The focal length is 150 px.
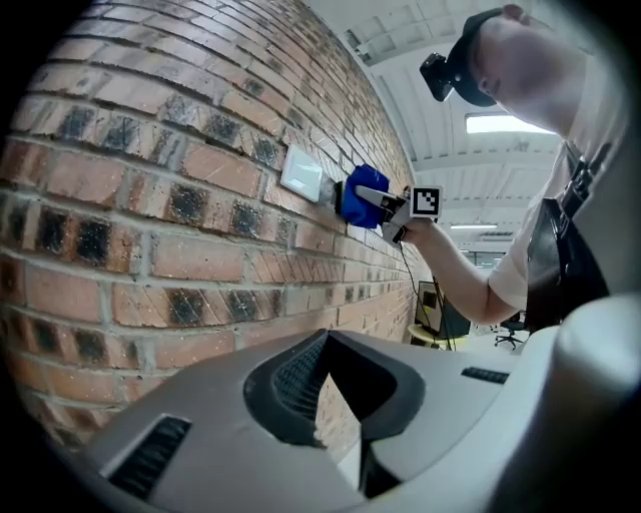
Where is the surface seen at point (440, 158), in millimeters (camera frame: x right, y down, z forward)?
(1674, -1373, 1592)

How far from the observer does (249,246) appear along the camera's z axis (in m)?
0.206

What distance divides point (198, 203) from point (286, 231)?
0.141 metres

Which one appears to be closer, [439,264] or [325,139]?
[439,264]

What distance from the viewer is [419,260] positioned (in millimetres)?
1834

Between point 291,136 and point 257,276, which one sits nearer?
point 257,276

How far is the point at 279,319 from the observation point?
0.813 feet

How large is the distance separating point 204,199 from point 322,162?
264 mm

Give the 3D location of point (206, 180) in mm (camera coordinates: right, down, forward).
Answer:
(-146, -95, 153)

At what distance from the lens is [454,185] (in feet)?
6.832

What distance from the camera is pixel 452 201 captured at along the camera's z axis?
2.491 metres

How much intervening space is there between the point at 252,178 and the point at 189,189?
9.1 cm

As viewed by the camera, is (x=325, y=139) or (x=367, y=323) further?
(x=367, y=323)

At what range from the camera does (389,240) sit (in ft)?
1.116

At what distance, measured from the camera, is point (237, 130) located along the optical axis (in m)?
0.171

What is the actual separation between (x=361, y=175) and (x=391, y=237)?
0.520 feet

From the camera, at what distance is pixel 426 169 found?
173.3 cm

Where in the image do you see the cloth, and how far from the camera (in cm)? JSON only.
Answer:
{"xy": [356, 211], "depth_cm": 33.8}
